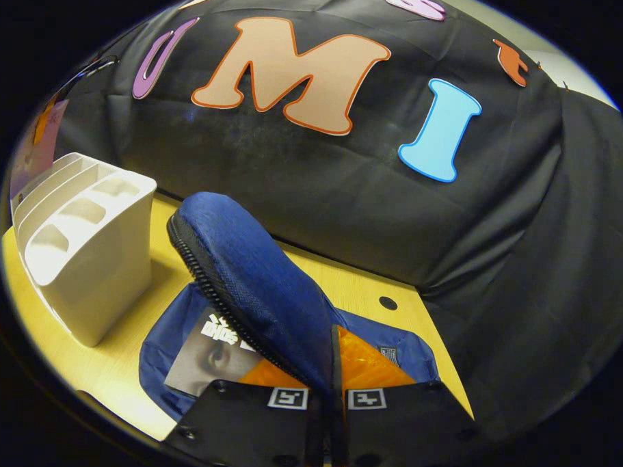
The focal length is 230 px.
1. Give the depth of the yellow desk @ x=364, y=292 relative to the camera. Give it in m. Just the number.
0.48
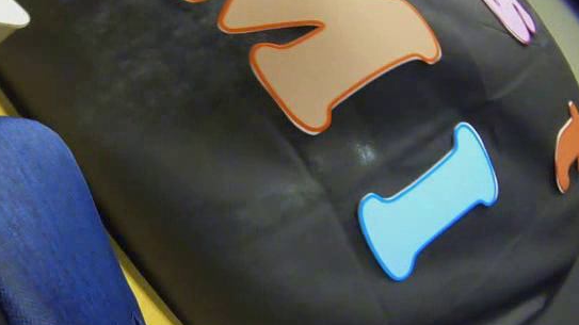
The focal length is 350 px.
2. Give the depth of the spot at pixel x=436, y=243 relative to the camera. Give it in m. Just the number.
0.51
